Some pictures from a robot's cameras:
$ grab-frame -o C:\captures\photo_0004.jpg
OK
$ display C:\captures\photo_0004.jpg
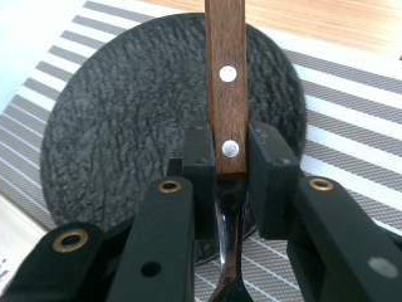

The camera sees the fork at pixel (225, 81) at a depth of 9 centimetres.
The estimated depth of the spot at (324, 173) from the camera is 18 centimetres.
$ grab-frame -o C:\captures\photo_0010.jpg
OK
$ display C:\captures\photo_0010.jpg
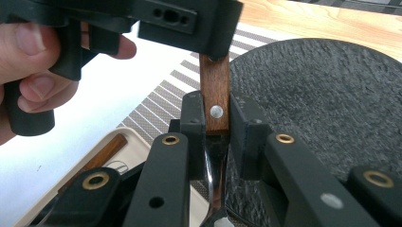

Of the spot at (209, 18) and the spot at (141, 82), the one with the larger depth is the spot at (141, 82).
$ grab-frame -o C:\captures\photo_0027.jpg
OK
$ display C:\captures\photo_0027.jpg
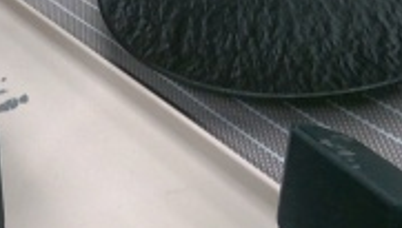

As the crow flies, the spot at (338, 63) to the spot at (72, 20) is 16 centimetres.
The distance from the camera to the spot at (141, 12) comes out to 26 centimetres.
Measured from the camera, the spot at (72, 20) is 29 centimetres away.
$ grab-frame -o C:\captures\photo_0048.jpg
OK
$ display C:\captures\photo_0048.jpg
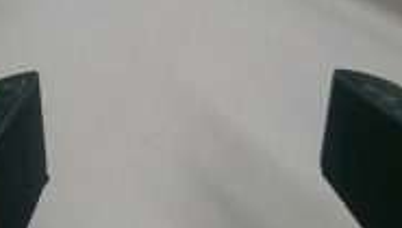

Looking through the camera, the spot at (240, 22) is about 20 centimetres away.
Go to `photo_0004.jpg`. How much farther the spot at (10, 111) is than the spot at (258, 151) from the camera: 21 centimetres.
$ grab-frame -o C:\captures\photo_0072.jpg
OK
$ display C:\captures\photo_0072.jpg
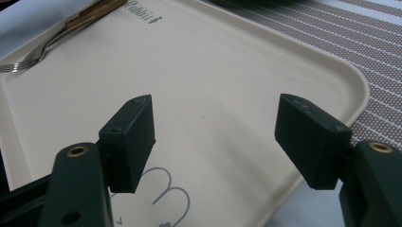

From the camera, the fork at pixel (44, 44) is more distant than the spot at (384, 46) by 12 centimetres.
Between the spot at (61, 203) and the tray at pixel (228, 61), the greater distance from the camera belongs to the tray at pixel (228, 61).
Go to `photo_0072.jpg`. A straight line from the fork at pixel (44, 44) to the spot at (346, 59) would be 38 centimetres long.
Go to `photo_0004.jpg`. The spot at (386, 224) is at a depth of 16 centimetres.
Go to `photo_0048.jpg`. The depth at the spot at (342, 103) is 10 centimetres.
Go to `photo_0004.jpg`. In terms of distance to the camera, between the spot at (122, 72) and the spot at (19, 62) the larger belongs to the spot at (19, 62).
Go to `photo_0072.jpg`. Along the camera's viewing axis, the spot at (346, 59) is 18 centimetres out.
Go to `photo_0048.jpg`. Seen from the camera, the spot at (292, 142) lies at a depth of 17 centimetres.
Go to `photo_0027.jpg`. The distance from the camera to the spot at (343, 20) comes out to 25 centimetres.
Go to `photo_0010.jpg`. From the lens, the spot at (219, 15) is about 8 centimetres away.
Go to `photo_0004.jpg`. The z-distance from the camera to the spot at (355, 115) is 19 centimetres.
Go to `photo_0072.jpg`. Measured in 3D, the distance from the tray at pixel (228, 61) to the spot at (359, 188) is 16 centimetres.
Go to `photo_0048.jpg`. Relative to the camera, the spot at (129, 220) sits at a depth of 16 centimetres.
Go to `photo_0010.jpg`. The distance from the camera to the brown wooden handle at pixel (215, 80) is 9 centimetres.
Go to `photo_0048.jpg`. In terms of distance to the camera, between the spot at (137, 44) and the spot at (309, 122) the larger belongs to the spot at (137, 44).
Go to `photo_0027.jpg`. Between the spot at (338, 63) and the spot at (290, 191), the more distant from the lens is the spot at (338, 63).
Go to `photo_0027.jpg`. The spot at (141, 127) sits 23 centimetres from the camera.
